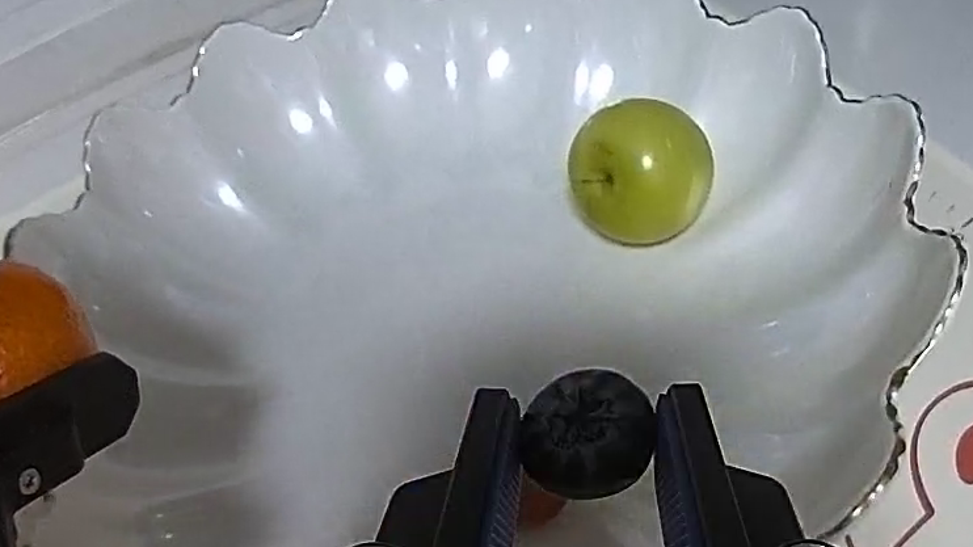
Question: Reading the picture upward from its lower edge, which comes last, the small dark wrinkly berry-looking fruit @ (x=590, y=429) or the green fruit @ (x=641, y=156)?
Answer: the green fruit

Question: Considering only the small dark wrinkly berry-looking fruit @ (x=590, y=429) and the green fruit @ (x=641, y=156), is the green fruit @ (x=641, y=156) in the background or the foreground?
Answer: the background

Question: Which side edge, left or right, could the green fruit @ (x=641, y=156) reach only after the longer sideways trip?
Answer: left

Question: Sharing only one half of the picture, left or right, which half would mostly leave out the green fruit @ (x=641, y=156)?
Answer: left

